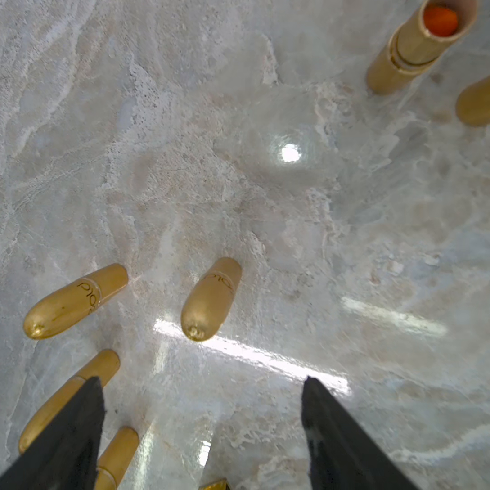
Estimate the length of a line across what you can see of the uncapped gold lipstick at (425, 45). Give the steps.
True span ≈ 1.7 cm
Edges: (404, 23), (438, 58)
Span in the image = √((438 − 404)² + (58 − 23)²) = 49 px
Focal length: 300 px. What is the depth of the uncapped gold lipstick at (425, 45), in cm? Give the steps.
Distance = focal length × true span / span in the image = 300 × 1.7 / 49 = 10.4 cm
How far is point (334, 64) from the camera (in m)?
0.16
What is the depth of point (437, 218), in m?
0.15
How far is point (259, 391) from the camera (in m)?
0.19
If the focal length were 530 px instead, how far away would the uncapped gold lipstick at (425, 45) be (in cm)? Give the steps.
Distance = focal length × true span / span in the image = 530 × 1.7 / 49 = 18.4 cm
